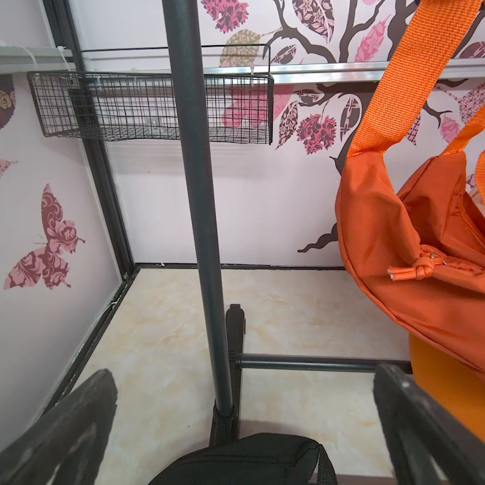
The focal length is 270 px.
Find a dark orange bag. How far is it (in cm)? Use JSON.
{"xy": [460, 273], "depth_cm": 21.1}
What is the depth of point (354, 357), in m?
0.476
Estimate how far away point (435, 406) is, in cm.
7.3
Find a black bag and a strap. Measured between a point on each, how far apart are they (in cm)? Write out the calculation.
Black bag: at (268, 458), depth ≈ 31.0 cm
Strap: at (441, 21), depth ≈ 18.2 cm
Offset across the image ≈ 39.0 cm
Depth offset = 31.0 - 18.2 = 12.8 cm
Straight-line distance = √(offset across the image² + depth offset²) = √(39.0² + 12.8²) = 41.0 cm
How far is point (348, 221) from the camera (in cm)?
24.9
